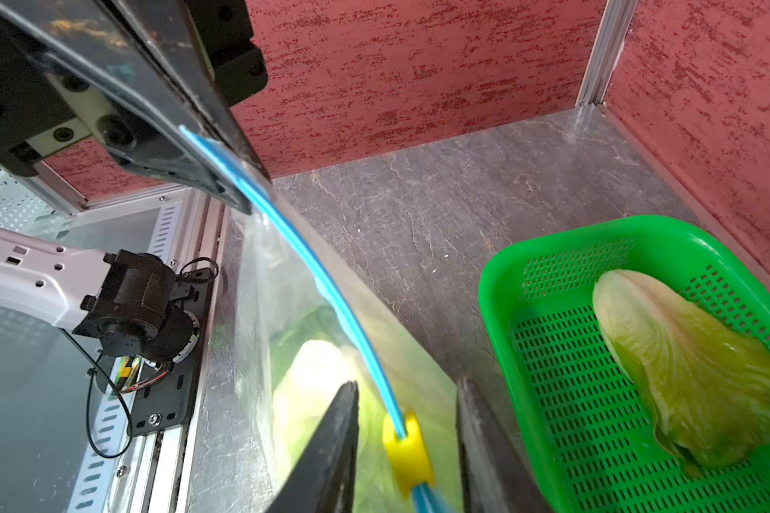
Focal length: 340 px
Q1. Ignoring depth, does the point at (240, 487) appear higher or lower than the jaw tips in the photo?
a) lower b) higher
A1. a

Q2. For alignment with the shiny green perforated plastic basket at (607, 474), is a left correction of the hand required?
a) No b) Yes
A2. a

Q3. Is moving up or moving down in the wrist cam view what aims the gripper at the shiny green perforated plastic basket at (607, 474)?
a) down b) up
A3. a

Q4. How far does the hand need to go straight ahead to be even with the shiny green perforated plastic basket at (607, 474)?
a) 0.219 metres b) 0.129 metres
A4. b

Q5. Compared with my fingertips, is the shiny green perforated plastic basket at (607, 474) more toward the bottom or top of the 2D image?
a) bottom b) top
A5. a

